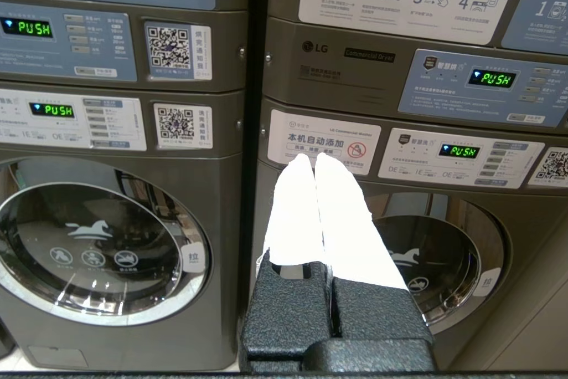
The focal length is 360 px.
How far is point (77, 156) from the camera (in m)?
0.667
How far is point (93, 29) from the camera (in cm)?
53.6
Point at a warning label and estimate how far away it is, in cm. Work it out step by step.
Position in the image: (324, 141)
Edge pixels: (267, 134), (375, 152)
Span in pixels = sqrt((375 - 267)^2 + (152 - 134)^2) = 109 px
Physical span: about 19.5 cm
Depth = focal length * physical span / span in pixels = 360 * 19.5 / 109 = 64.4 cm
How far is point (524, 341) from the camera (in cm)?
106.9
